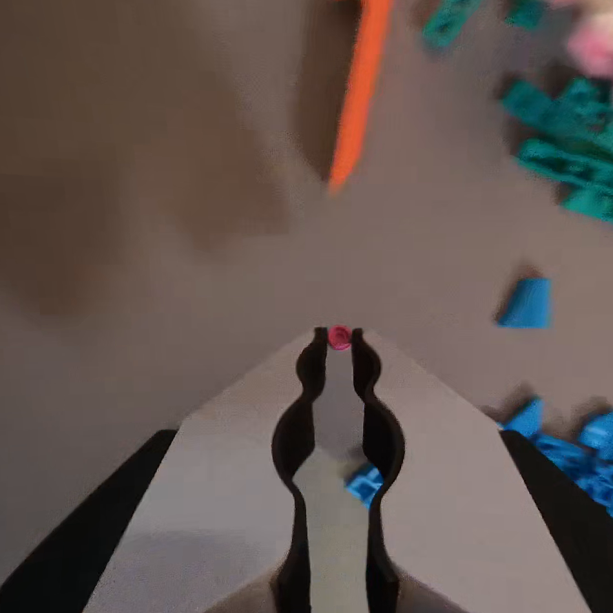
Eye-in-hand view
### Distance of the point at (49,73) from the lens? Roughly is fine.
Around 18 cm.

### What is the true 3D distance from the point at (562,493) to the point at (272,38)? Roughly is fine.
About 15 cm.

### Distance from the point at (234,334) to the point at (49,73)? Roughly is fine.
About 10 cm apart.

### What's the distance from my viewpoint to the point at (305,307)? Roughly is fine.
About 18 cm from the camera.

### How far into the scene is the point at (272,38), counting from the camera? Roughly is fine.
It's about 17 cm away.

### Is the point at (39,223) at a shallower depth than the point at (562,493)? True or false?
False.

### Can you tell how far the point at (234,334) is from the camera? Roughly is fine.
Roughly 18 cm.

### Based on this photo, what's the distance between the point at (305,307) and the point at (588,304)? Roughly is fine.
I'd say 10 cm.

